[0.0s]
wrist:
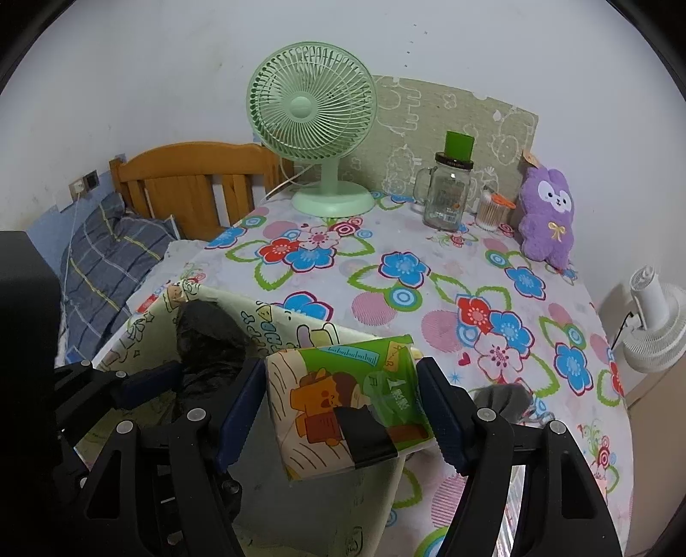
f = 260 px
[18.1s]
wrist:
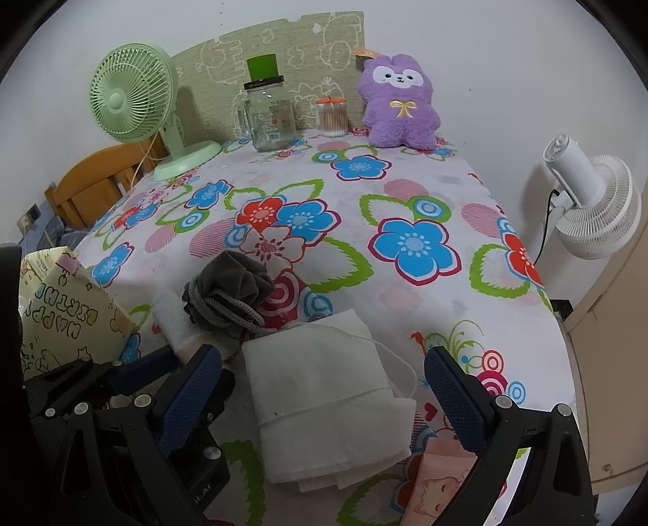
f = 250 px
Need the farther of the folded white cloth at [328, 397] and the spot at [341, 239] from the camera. spot at [341, 239]
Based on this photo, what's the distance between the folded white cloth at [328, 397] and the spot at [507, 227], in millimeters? 250
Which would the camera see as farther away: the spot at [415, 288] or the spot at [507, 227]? spot at [507, 227]
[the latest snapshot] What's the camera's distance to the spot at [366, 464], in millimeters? 83
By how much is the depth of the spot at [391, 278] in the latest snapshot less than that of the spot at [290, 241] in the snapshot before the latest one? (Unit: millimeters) 231
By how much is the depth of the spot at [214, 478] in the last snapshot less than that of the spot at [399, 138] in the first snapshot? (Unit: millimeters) 443
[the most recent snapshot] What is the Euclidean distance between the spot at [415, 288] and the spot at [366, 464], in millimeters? 125
